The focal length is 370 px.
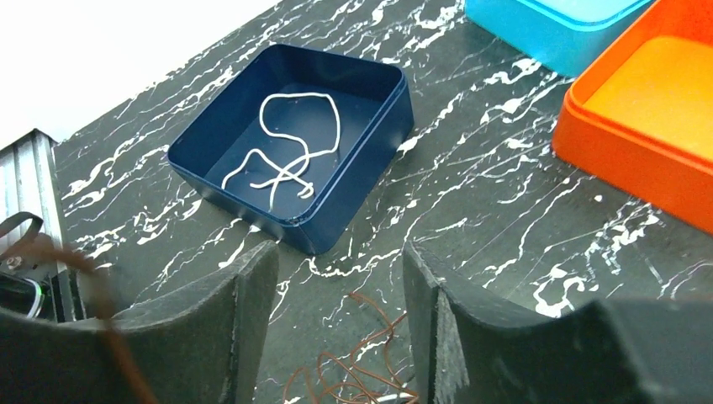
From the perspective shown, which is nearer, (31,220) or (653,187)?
(653,187)

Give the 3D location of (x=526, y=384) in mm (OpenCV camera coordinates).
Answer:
(24, 25, 50)

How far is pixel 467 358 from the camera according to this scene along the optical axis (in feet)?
0.212

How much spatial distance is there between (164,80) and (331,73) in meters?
0.300

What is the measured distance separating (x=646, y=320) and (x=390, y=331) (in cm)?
25.3

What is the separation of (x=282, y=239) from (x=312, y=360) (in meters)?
0.108

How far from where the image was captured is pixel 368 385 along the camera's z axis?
25.5cm

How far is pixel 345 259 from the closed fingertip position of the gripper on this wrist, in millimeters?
165

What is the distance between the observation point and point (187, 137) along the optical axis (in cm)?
36.8

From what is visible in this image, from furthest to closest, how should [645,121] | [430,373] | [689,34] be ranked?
[689,34], [645,121], [430,373]

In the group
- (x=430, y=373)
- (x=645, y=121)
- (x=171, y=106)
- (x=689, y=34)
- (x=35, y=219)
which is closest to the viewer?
(x=430, y=373)

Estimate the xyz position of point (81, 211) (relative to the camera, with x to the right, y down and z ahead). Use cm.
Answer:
(-32.9, 0.7, 43.1)

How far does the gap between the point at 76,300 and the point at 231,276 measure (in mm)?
370

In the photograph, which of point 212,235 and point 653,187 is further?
point 212,235

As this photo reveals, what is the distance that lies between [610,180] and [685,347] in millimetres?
309

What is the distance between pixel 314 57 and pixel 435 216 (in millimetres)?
218

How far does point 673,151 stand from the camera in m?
0.233

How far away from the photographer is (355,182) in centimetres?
31.3

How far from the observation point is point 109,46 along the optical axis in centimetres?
52.6

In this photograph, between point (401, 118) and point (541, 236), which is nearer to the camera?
point (541, 236)

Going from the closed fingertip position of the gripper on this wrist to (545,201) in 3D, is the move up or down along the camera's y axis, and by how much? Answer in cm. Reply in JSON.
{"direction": "up", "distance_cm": 2.1}

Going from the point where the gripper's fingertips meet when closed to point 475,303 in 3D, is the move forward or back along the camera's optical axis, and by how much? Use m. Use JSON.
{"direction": "back", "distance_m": 0.068}

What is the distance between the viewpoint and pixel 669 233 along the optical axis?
25.9cm

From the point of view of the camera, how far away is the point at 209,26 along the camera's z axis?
22.75 inches

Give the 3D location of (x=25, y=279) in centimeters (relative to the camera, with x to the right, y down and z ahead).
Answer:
(-32.5, 7.3, 35.4)

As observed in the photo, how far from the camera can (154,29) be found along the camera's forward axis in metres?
0.543

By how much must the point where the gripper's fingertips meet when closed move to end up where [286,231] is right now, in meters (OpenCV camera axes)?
(-0.049, 0.003, 0.144)
